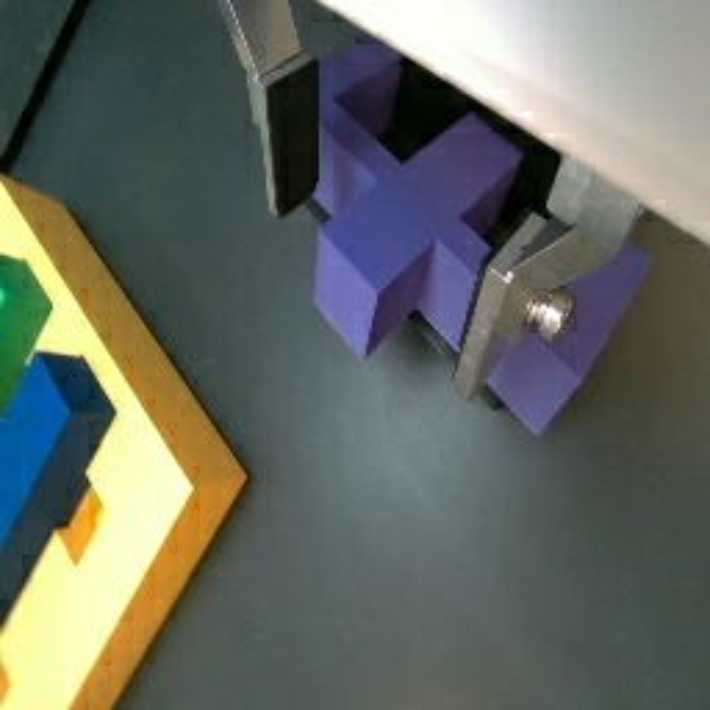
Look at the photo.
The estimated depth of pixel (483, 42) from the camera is 2.7 in.
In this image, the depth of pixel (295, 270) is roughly 10.5 in.
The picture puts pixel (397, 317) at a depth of 7.0 in.
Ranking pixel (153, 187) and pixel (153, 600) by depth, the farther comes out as pixel (153, 187).
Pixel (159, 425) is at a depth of 9.1 in.
